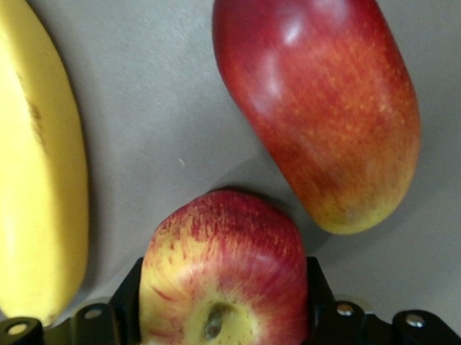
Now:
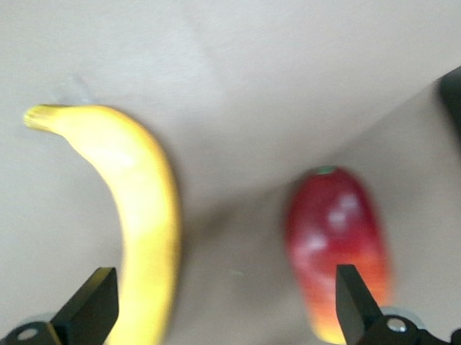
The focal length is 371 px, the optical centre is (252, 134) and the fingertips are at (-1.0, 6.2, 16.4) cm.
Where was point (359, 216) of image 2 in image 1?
[341, 2]
